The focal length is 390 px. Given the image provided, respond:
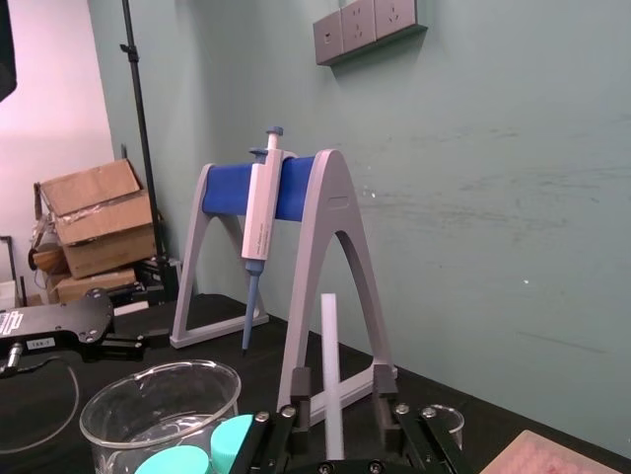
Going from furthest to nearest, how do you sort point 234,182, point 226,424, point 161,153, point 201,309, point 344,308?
point 161,153
point 344,308
point 201,309
point 234,182
point 226,424

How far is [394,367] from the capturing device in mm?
474

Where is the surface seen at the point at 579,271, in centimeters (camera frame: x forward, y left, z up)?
(55.9, -37.8, -4.0)

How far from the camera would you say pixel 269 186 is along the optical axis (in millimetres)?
413

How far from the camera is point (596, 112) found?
0.513 m

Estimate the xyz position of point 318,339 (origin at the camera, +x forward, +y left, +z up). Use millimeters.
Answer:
(597, 1, -147)

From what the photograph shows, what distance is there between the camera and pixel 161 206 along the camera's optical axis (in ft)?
5.997

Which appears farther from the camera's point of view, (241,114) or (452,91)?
(241,114)

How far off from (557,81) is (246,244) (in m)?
0.487

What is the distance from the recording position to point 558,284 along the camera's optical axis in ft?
1.917

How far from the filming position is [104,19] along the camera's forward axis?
80.44 inches

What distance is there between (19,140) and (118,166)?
873mm

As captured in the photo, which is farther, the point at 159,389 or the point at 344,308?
the point at 344,308

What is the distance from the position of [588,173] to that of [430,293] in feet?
1.116

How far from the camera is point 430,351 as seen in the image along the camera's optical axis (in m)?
0.788

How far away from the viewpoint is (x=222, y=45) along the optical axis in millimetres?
1184

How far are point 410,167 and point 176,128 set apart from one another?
1138mm

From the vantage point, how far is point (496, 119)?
0.612 meters

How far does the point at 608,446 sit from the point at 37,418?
2.527ft

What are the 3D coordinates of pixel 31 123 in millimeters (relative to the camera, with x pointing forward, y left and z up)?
(2081, 1560, 646)

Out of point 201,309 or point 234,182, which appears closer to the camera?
point 234,182

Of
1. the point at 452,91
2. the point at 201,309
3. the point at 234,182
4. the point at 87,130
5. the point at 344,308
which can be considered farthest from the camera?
the point at 87,130

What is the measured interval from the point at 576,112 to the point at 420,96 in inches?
10.21
